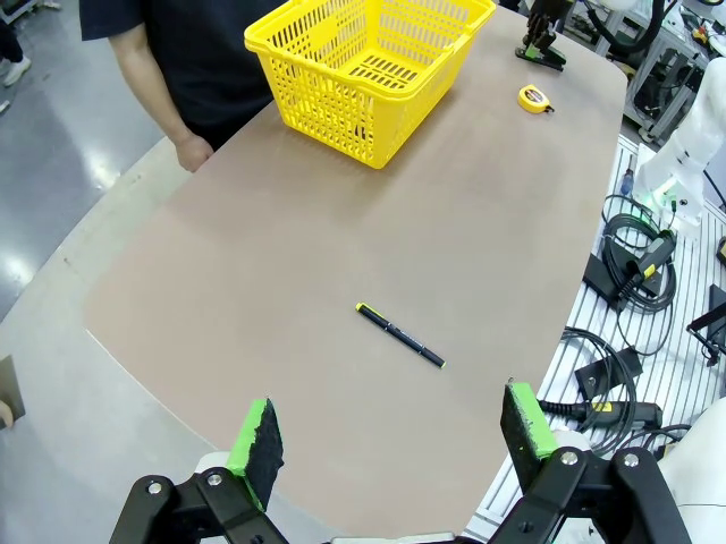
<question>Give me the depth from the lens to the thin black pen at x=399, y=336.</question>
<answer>Approx. 50.6 centimetres</answer>
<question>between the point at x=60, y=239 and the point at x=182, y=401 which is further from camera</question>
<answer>The point at x=60, y=239</answer>
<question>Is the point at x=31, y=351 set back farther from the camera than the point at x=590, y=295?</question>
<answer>Yes</answer>
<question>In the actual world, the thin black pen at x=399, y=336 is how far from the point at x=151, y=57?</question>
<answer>Approx. 66.2 centimetres</answer>
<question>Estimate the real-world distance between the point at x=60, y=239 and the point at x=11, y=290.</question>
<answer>Approx. 35.3 centimetres</answer>
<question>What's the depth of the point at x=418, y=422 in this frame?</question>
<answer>Approx. 46.6 centimetres</answer>
